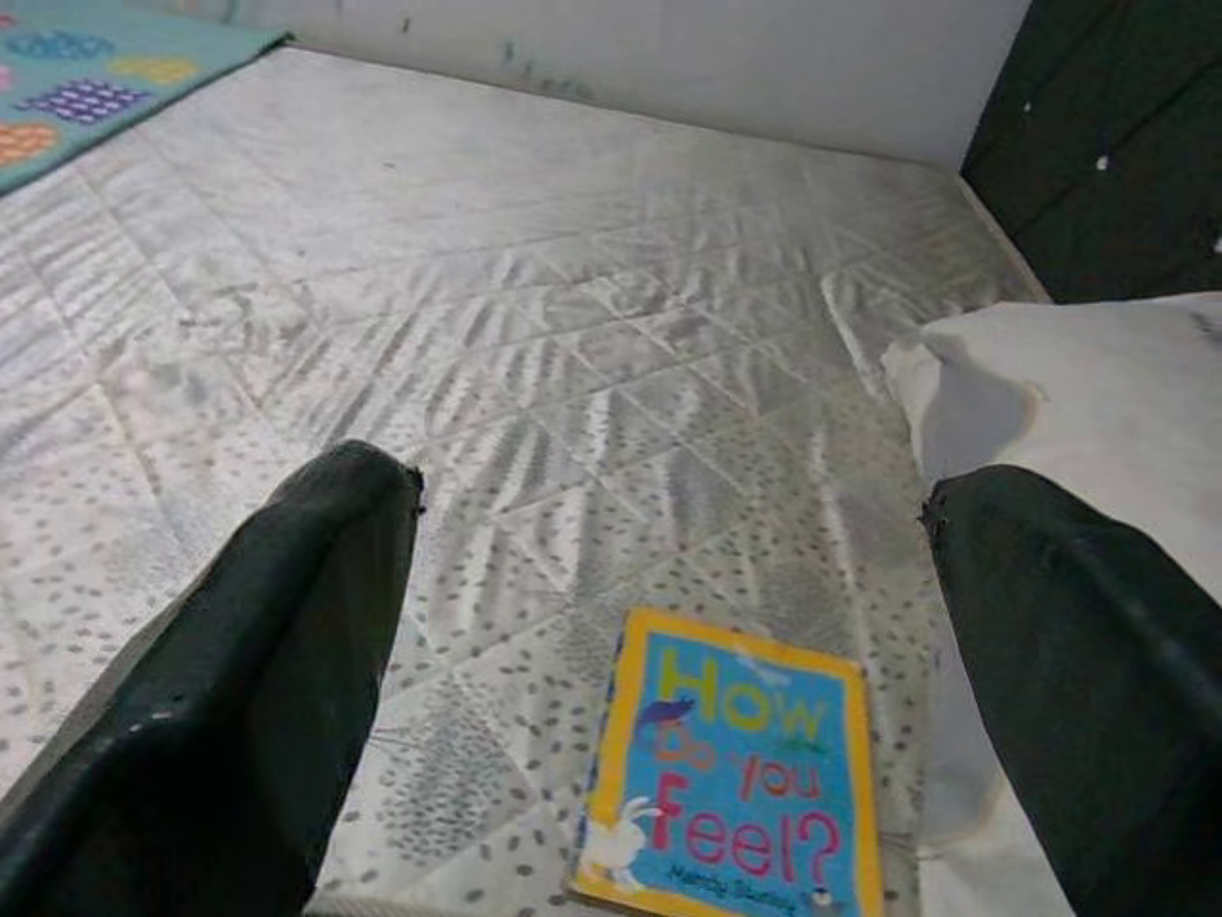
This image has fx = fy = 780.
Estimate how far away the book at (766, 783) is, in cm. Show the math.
Real size: about 16.3 cm
Edges: (598, 749), (873, 805)
Size in pixels = sqrt((873 - 598)^2 + (805 - 749)^2) = 281 px
Depth = focal length * real size / size in pixels = 780 * 16.3 / 281 = 45.2 cm
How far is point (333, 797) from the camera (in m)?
0.078
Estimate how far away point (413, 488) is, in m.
0.098
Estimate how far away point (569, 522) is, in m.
0.591
